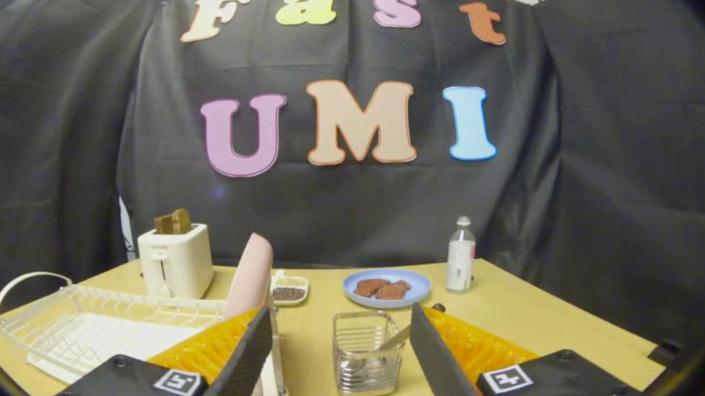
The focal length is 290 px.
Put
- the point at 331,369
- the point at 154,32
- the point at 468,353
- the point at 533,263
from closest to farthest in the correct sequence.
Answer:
the point at 468,353 < the point at 331,369 < the point at 154,32 < the point at 533,263

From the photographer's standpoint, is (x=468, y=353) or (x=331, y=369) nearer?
(x=468, y=353)

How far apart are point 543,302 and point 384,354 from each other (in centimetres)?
50.3

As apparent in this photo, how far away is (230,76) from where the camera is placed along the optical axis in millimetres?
860

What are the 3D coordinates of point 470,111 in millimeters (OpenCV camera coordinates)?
(472, -398, 1033)

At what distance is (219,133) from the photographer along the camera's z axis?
2.869 ft

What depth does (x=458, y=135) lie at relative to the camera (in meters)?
1.029

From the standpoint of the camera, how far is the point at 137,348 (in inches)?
11.51

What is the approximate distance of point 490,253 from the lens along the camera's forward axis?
3.474 feet

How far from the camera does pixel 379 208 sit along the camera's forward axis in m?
1.001

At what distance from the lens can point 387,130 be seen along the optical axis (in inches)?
38.82

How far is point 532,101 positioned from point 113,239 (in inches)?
70.04

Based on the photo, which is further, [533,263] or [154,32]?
[533,263]

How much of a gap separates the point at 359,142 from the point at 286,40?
1.745 feet

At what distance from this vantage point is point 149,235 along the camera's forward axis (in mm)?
481

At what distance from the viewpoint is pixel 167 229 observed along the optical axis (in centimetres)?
52.2

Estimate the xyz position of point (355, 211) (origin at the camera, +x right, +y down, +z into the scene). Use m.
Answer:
(0.011, 0.052, 0.986)

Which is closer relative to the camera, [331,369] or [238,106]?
[331,369]

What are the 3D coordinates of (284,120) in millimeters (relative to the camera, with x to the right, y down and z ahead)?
(-229, -303, 919)

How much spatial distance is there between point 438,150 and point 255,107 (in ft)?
2.230

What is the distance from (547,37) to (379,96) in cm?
114.7

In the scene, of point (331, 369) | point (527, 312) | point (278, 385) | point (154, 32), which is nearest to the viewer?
point (278, 385)

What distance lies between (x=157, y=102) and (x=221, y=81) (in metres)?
0.255
